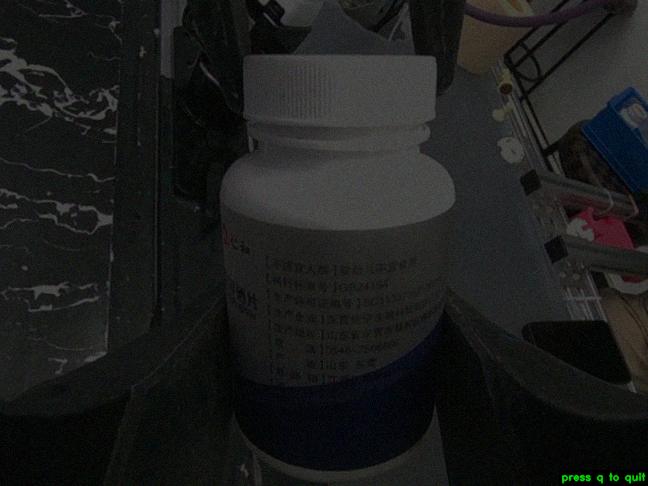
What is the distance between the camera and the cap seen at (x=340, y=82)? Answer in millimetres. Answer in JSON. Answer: {"estimate_mm": 90}
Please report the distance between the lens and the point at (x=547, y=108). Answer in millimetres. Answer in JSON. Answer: {"estimate_mm": 2520}
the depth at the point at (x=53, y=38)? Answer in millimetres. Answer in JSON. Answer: {"estimate_mm": 451}
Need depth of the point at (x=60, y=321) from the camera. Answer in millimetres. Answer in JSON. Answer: {"estimate_mm": 351}
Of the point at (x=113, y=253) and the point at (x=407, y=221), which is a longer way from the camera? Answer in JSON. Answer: {"estimate": "point at (x=113, y=253)"}
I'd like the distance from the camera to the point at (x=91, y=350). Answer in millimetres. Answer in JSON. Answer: {"estimate_mm": 352}
